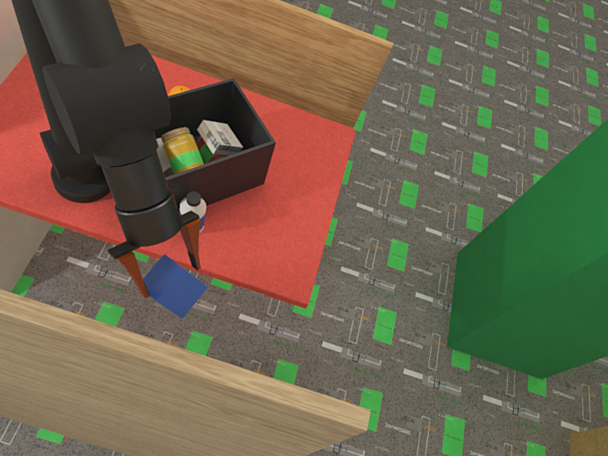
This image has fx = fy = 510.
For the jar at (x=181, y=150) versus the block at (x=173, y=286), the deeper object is the jar.
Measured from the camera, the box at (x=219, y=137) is 116.1 cm away.
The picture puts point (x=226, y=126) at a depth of 121.7 cm.
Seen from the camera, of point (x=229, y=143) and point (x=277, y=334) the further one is point (x=277, y=334).
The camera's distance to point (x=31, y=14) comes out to 72.0 cm.
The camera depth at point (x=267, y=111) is 139.5 cm.
